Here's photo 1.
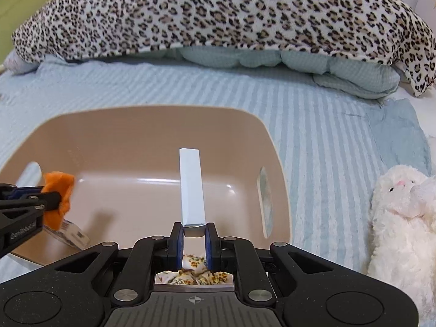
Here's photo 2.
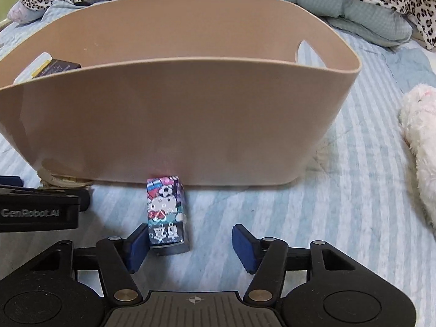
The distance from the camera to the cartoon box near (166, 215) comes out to 15cm.
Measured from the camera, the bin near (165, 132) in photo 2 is 13cm away.
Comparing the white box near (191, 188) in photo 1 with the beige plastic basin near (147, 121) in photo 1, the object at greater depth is the beige plastic basin.
